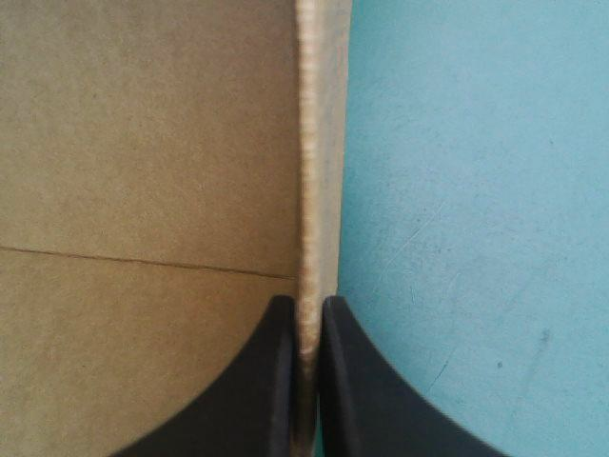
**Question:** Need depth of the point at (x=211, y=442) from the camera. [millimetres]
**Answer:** 61 millimetres

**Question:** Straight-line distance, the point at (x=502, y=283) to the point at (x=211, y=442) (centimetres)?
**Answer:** 33.1 centimetres

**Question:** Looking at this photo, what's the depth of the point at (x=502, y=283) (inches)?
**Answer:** 13.8 inches

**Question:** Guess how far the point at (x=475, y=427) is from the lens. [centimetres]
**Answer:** 33.1 centimetres

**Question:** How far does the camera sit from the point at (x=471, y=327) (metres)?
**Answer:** 0.346 metres

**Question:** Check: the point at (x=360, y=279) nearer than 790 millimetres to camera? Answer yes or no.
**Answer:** yes

